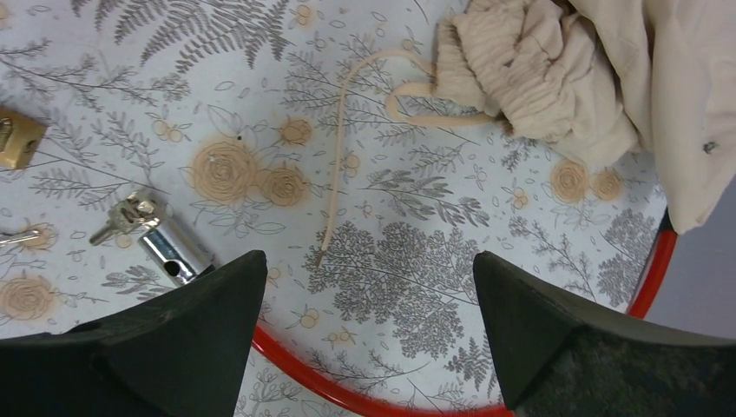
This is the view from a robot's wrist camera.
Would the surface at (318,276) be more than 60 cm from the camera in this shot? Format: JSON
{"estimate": false}

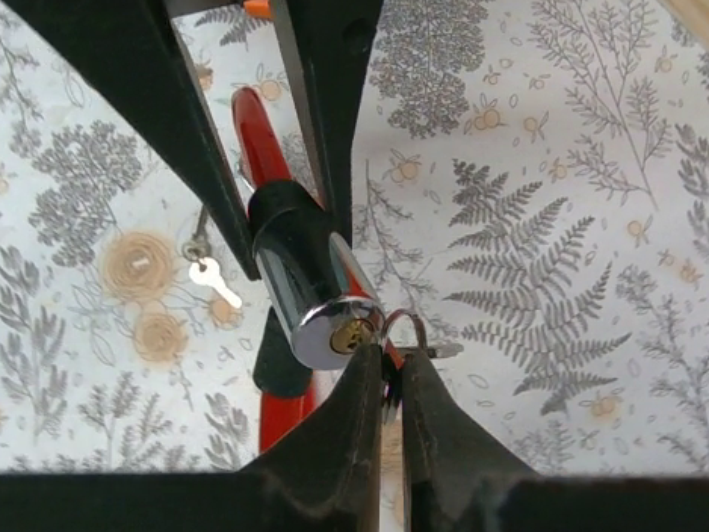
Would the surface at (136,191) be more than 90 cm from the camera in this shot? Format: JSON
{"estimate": false}

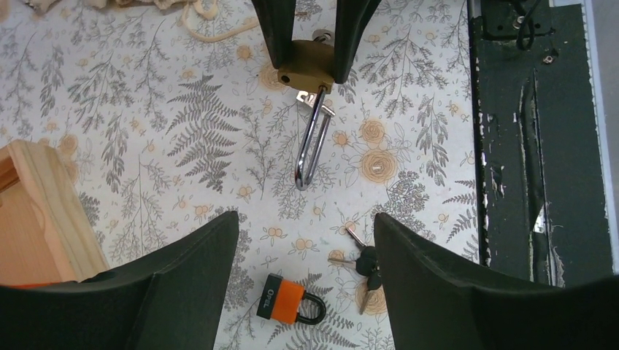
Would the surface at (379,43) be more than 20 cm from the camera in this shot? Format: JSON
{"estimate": true}

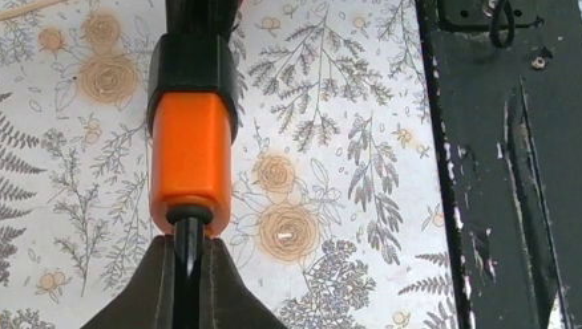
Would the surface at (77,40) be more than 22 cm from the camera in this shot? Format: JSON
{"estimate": true}

